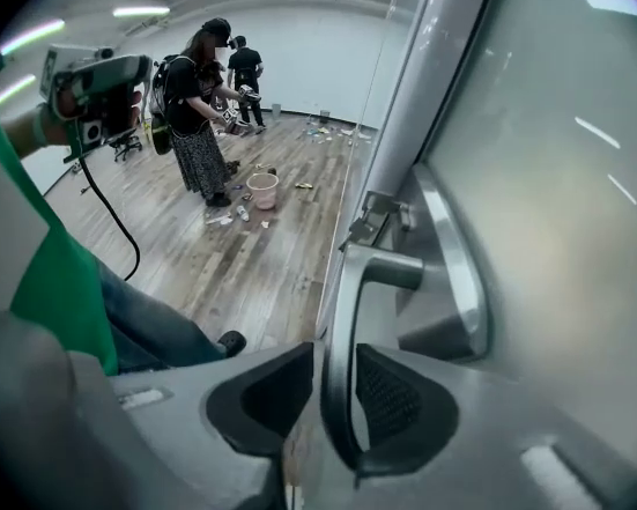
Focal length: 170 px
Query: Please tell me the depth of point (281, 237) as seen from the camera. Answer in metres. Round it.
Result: Approximately 1.38 m.
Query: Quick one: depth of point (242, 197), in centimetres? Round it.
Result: Depth: 163 cm.
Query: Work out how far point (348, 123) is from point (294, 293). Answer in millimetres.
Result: It comes to 3657 mm.
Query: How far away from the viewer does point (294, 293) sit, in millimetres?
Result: About 1143 mm from the camera.
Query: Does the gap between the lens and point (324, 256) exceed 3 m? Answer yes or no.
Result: no
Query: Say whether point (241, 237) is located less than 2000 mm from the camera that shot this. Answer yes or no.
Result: yes
